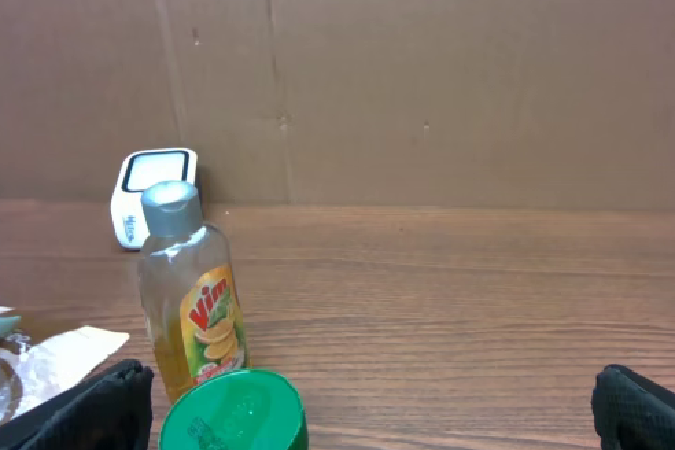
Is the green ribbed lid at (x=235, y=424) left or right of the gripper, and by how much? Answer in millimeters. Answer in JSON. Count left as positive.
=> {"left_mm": 69}
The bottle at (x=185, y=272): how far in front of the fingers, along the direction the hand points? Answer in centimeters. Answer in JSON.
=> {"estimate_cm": 15.3}
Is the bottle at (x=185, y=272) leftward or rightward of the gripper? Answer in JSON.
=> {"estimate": "left"}
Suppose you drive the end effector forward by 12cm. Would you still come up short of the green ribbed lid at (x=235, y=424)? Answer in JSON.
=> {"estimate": false}
